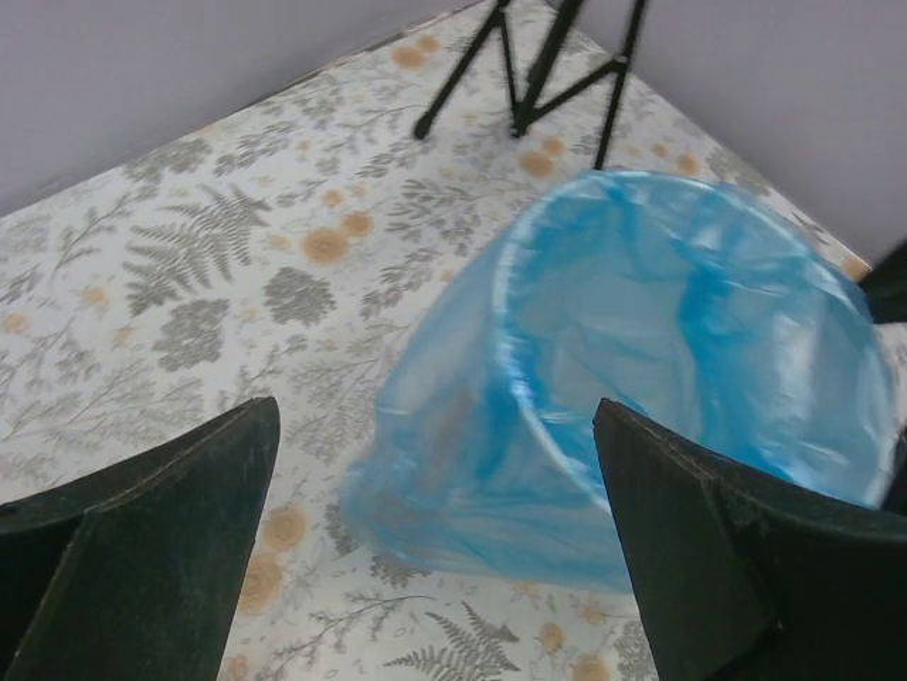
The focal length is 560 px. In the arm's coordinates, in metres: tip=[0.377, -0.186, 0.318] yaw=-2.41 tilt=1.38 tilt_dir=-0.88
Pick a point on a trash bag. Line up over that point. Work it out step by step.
Trash bag: pixel (659, 294)
Where the gripper would land: (354, 561)
Offset right in the image ≈ 0.140 m
Offset up in the image ≈ 0.114 m
Image right, in the arm's axes = (cos(yaw), sin(yaw)) = (cos(-2.41), sin(-2.41)) = (-0.744, -0.668)
Image up, in the arm's axes = (-sin(yaw), cos(yaw)) = (0.668, -0.744)
Move = offset right · image right + offset up · image up = 0.140 · (-0.744, -0.668) + 0.114 · (0.668, -0.744) = (-0.028, -0.178) m
New position = tip + move = (0.377, -0.186) + (-0.028, -0.178) = (0.349, -0.364) m
Length of the move = √((-0.028)² + (-0.178)²) = 0.180 m
Lined up already (within 0.02 m)? 0.180 ≥ 0.02, so no
